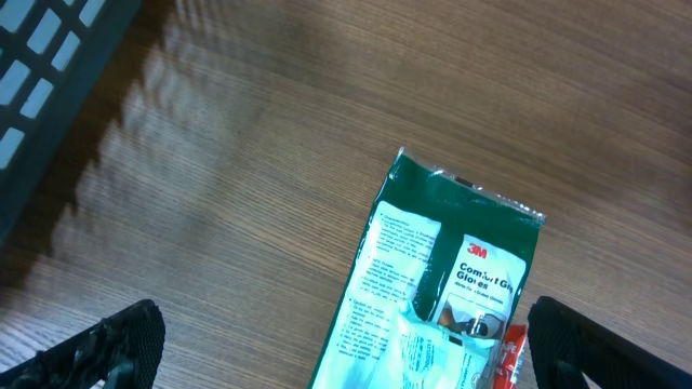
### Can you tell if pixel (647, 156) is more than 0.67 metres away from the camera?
no

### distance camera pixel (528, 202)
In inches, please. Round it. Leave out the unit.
12

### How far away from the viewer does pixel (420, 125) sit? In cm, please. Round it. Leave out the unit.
30

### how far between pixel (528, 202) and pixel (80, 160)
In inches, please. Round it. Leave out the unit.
14

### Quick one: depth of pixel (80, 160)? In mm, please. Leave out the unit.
272

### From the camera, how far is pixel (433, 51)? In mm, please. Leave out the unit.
316

